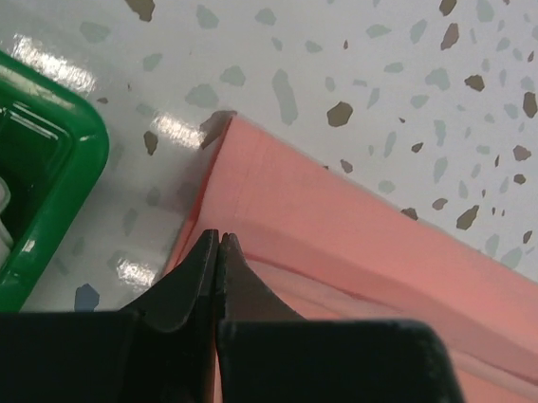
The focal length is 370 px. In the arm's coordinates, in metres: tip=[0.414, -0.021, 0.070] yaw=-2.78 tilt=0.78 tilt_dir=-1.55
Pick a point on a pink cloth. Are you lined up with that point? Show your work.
Pink cloth: pixel (334, 250)
Where the gripper would land, going straight down: (189, 209)
Offset right in the image ≈ 0.095 m
Offset up in the image ≈ -0.033 m
Image right, in the arm's axes = (cos(yaw), sin(yaw)) = (cos(-2.78), sin(-2.78)) = (-0.935, -0.354)
Image up, in the arm's axes = (-sin(yaw), cos(yaw)) = (0.354, -0.935)
Move = offset right × image right + offset up × image up = 0.095 × (-0.935, -0.354) + (-0.033) × (0.354, -0.935) = (-0.101, -0.003) m
New position = tip + move = (0.414, -0.021) + (-0.101, -0.003) = (0.313, -0.024) m
Distance to move = √((-0.101)² + (-0.003)²) = 0.101 m
Lined up (within 0.02 m)? 0.101 ≥ 0.02, so no
